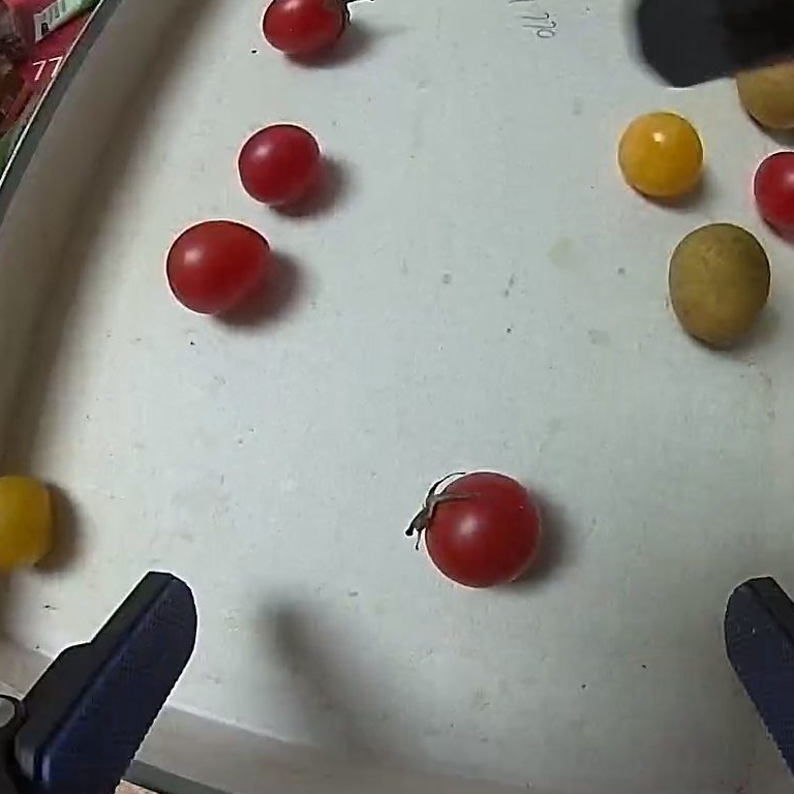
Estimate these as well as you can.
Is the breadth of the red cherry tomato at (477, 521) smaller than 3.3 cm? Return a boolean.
True
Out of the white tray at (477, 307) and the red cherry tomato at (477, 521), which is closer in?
The red cherry tomato.
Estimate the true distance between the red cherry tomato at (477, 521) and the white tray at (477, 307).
53 mm.
